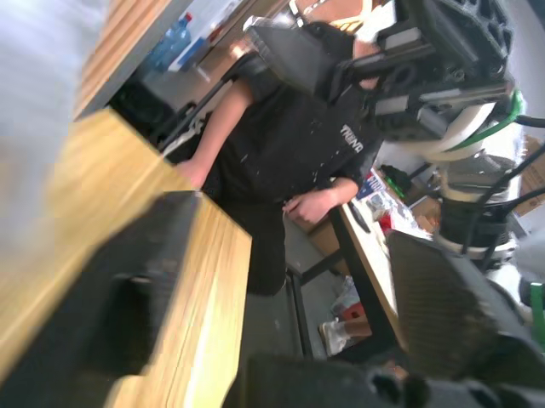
- farther object (the person seen at (289, 144) | point (155, 206)): the person seen at (289, 144)
- depth of point (83, 205): 0.335 m
- sensor-to-point (73, 185) distance: 0.342 m
- Euclidean distance the person seen at (289, 144) to point (83, 205): 0.617 m
- point (73, 185) → point (155, 206) length: 0.312 m
- Distance (point (138, 261), point (243, 145)): 0.841 m
- nearer the camera, point (162, 218) or point (111, 170): point (162, 218)
